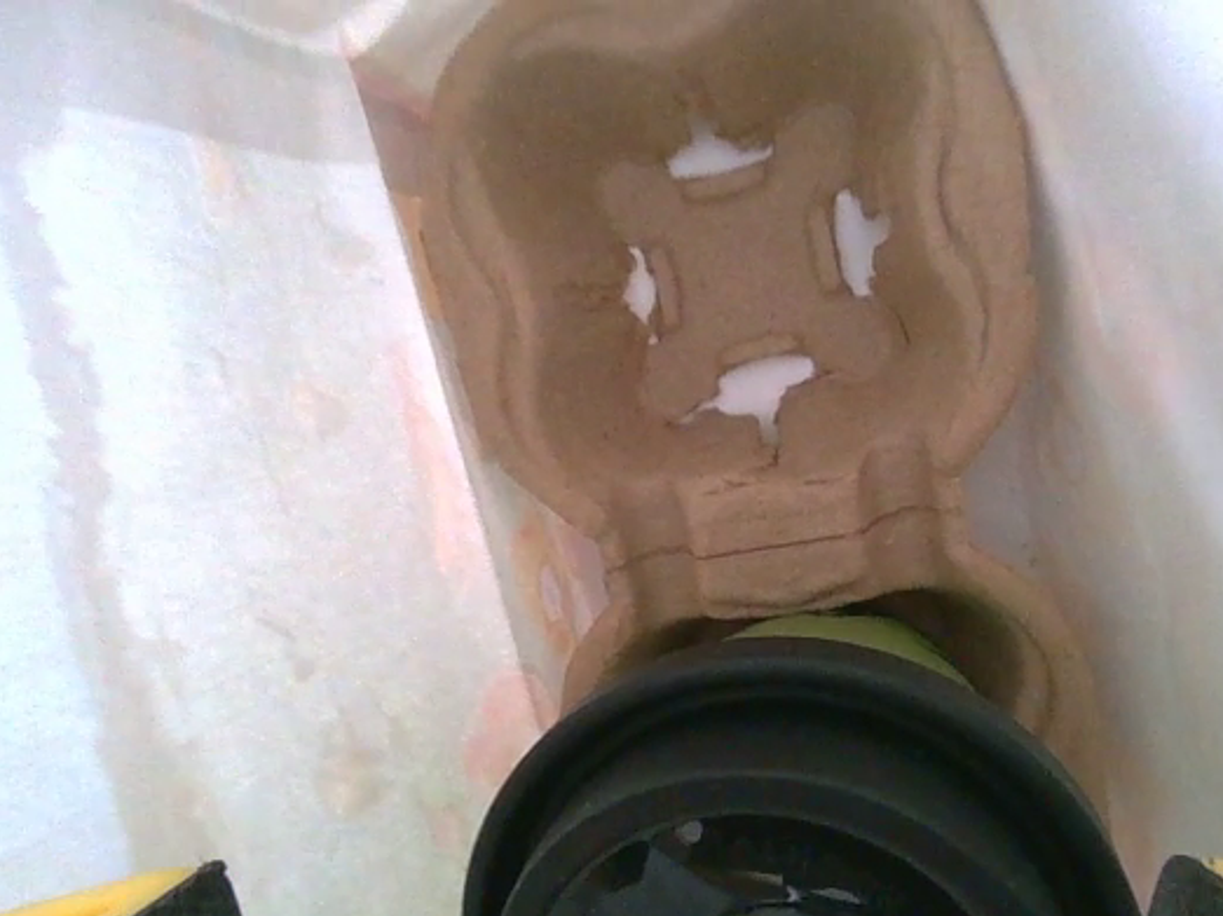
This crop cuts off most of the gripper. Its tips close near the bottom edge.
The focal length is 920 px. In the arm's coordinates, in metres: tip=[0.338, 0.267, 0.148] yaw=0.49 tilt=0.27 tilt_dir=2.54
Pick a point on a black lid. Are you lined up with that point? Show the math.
Black lid: at (786, 884)
Going straight down, the gripper lands at: (709, 833)
Error right in the image: about 0.008 m
Error up in the image: about -0.006 m
Image right, in the arm's axes = (cos(yaw), sin(yaw)) = (cos(0.49), sin(0.49)) = (0.882, 0.471)
Image up, in the arm's axes = (-sin(yaw), cos(yaw)) = (-0.471, 0.882)
Move = error right * image right + error up * image up = 0.008 * (0.882, 0.471) + (-0.006) * (-0.471, 0.882) = (0.010, -0.002) m
Target = tip + move = (0.338, 0.267) + (0.010, -0.002) = (0.348, 0.265) m
Length of the move = sqrt(0.010^2 + (-0.002)^2) = 0.010 m
Lined up (within 0.02 m)? 0.010 < 0.02, so yes
